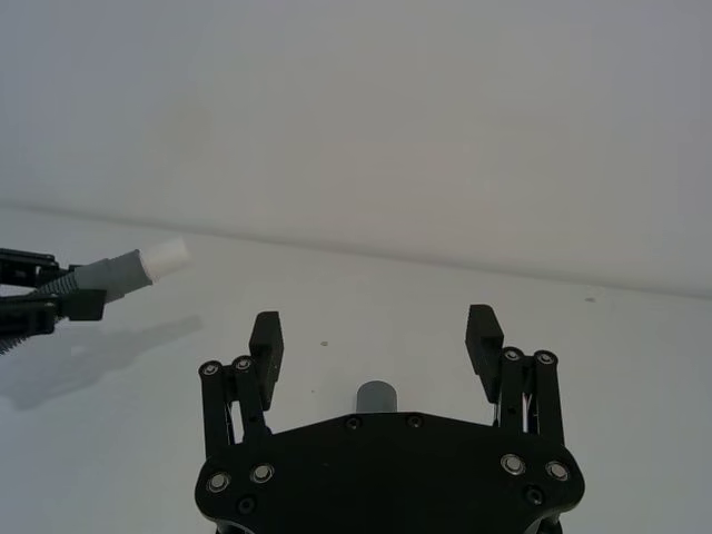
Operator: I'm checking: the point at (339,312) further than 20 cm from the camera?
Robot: Yes.
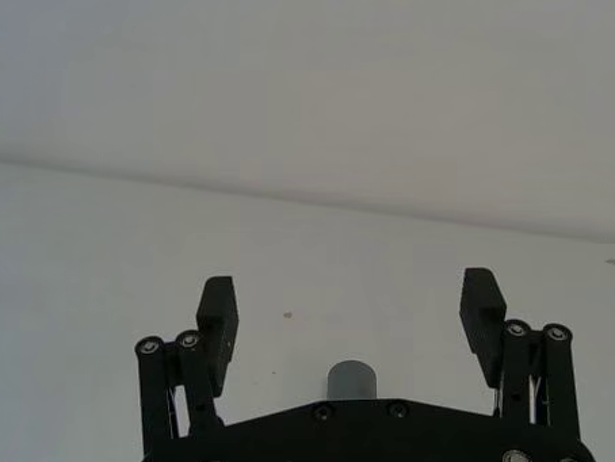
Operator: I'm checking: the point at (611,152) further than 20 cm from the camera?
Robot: Yes.
